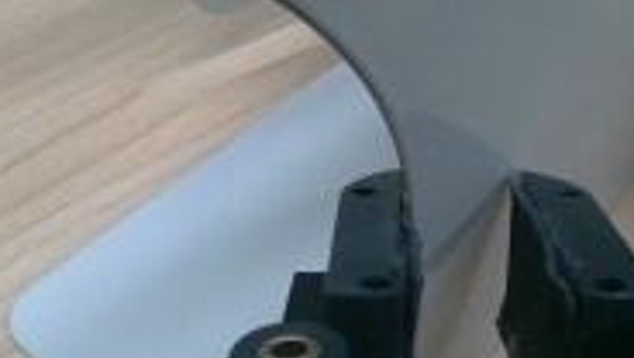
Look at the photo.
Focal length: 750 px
Prompt: If I'm looking through this camera, how far away is the point at (229, 246), in cm? Format: JSON
Response: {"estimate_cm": 17.2}

Prompt: Estimate depth: the point at (12, 194). In cm, please. Format: JSON
Response: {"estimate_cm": 18.7}

Prompt: Which object has the greater depth, the point at (122, 46) or the point at (229, 273)? Format: JSON
Response: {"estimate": "point at (122, 46)"}

Prompt: Find how much deeper the point at (74, 118) is than the point at (29, 242) in this image. In cm, please. Format: JSON
Response: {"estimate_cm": 3.0}

